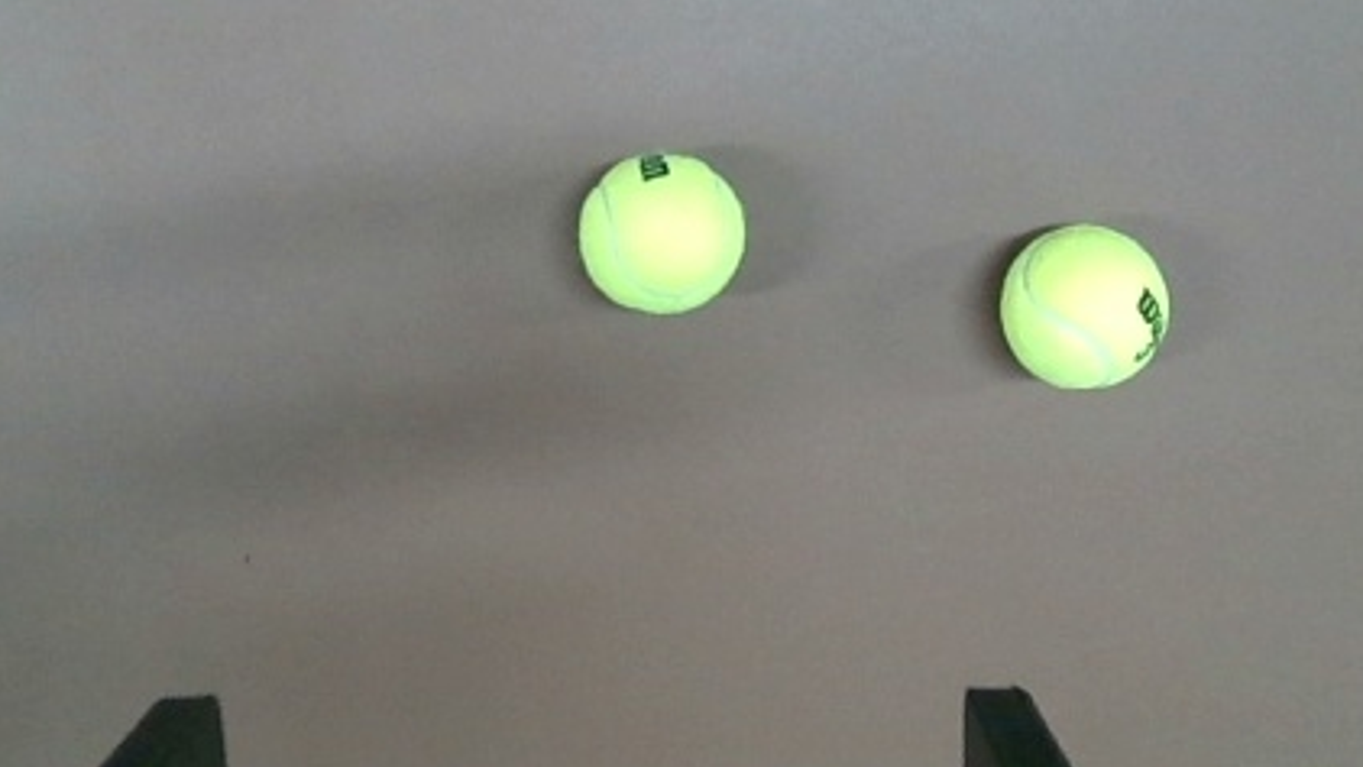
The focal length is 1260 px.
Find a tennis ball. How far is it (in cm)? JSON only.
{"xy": [658, 228], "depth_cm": 49.5}
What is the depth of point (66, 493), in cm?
57.8
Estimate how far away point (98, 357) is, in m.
0.566
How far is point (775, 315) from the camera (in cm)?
56.0
